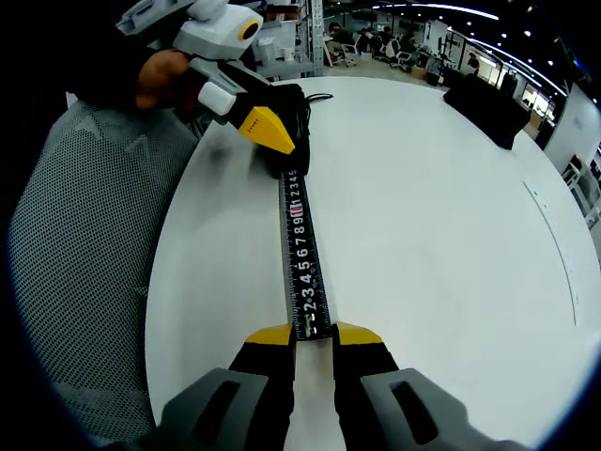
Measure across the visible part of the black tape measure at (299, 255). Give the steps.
Real size ≈ 2.4 cm
Opposite edges: (284, 258), (317, 252)
Size in pixels = √((317 − 284)² + (258 − 252)²) = 34 px
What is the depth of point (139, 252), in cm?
16.4
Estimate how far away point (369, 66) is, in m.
3.092
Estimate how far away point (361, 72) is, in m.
2.707
